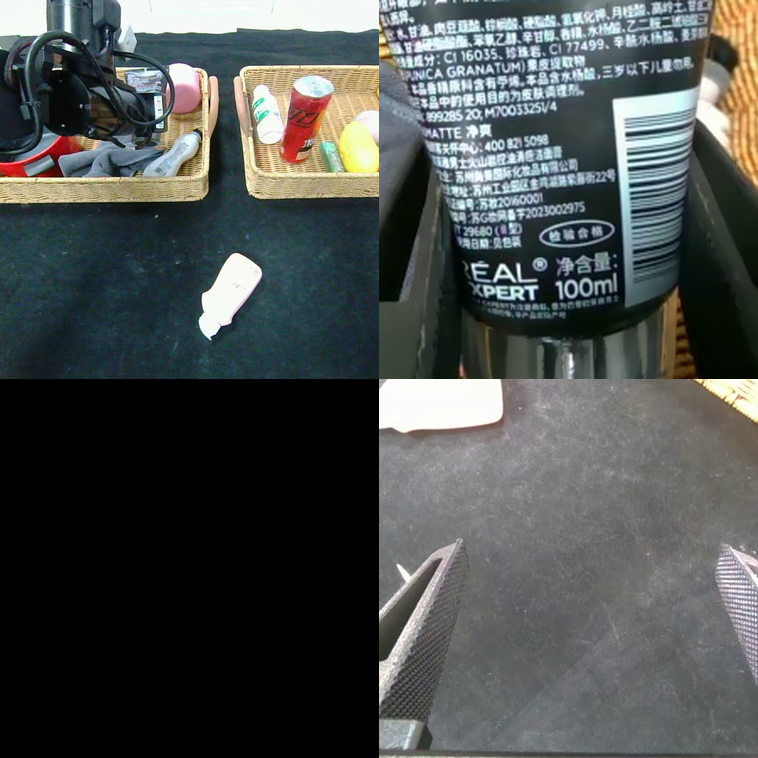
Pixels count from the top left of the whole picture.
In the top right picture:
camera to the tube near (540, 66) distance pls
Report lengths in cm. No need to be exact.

about 8 centimeters

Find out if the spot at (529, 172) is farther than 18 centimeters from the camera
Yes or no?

no

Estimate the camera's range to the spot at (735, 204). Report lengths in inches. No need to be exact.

about 4 inches

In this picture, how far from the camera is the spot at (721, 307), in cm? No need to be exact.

about 9 centimeters

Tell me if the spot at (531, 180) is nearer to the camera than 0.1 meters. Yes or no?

yes

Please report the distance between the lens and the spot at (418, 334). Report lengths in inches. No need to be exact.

about 3 inches

